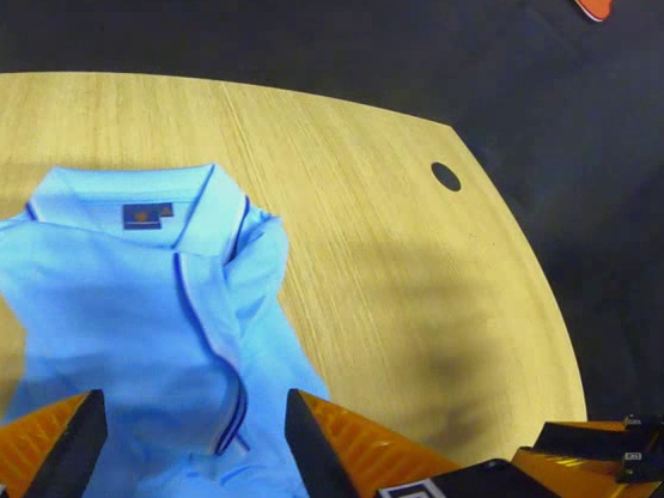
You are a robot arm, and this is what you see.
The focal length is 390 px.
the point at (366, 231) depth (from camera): 14.7in
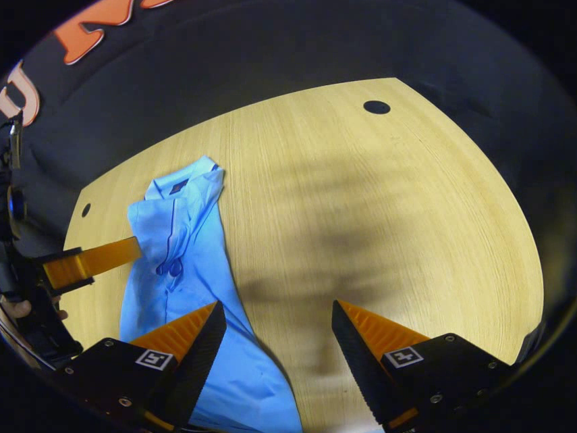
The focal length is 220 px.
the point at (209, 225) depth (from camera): 12.0in
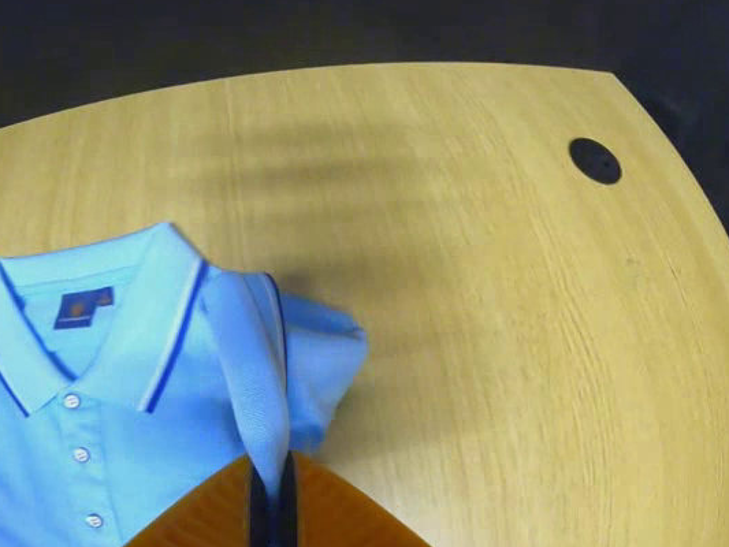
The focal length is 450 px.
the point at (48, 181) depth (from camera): 11.2in
